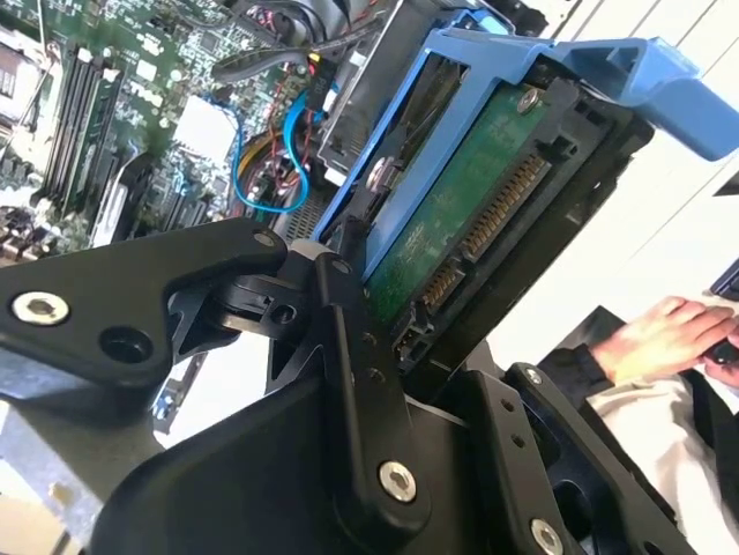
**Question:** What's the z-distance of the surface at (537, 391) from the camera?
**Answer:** The surface at (537, 391) has a depth from the camera of 11 cm.

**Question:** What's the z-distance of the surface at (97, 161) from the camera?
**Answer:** The photo places the surface at (97, 161) at a depth of 40 cm.

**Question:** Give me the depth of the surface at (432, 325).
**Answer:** The range from the camera to the surface at (432, 325) is 11 cm.

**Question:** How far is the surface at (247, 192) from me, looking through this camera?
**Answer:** The estimated depth of the surface at (247, 192) from the camera is 37 cm.

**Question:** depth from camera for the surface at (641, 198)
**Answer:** The camera is separated from the surface at (641, 198) by 44 cm.

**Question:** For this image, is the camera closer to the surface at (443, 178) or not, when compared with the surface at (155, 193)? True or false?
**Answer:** True.

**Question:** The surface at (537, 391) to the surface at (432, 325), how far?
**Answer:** The estimated distance from the surface at (432, 325) to the surface at (537, 391) is 3 cm.

